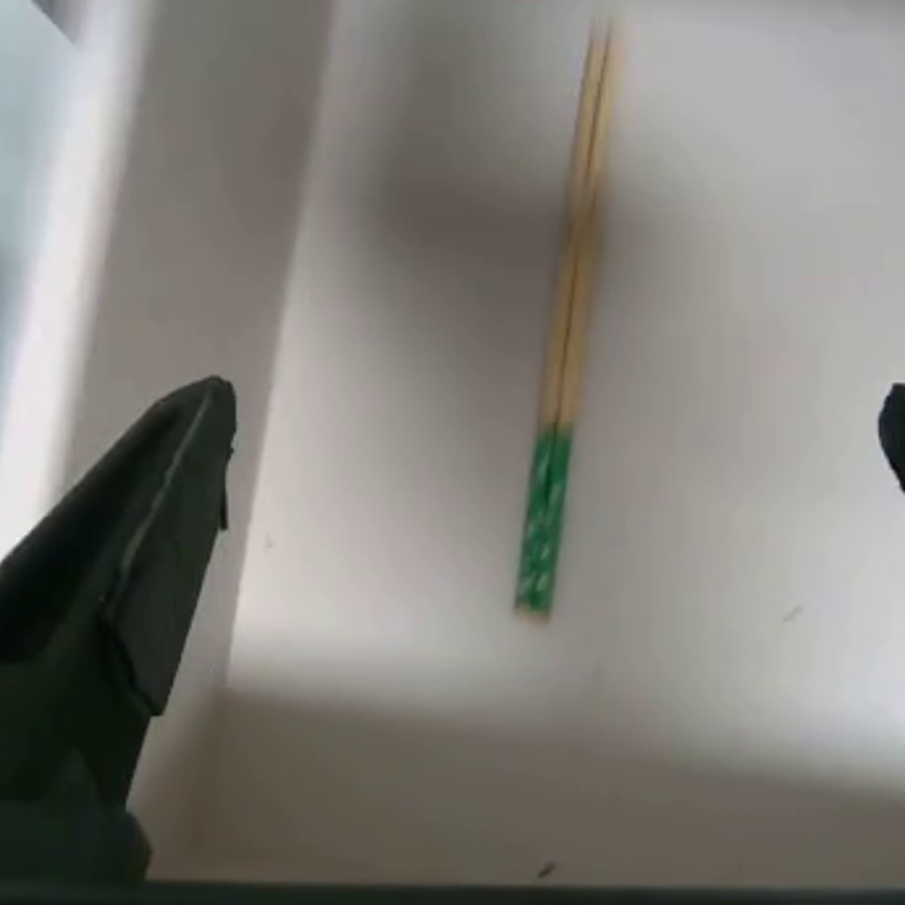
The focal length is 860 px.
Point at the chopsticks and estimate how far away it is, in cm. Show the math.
Location: (560, 355)
Endpoints: (531, 614), (610, 21)
Apparent size = sqrt((610 - 531)^2 + (614 - 21)^2) = 598 px
Actual size ≈ 23.6 cm
Distance = focal length * actual size / apparent size = 860 * 23.6 / 598 = 33.9 cm
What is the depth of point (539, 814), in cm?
32.2
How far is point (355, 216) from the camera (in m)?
0.34
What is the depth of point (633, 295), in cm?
32.9
